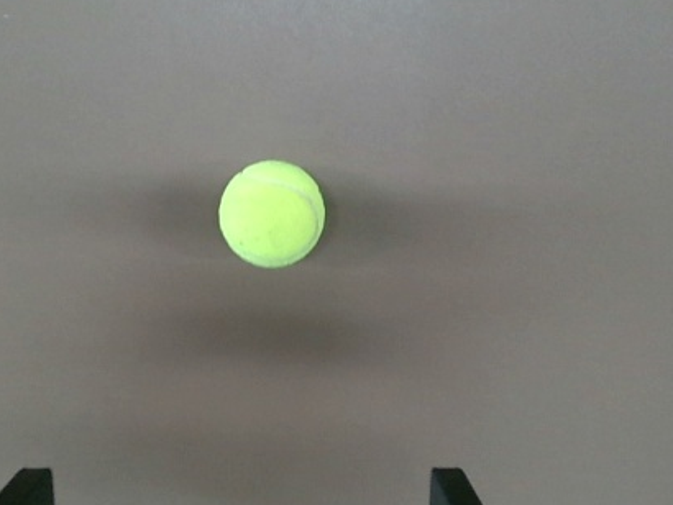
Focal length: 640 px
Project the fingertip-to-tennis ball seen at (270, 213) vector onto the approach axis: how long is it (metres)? 0.216
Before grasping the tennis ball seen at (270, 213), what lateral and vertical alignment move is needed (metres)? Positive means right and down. +0.002, -0.058
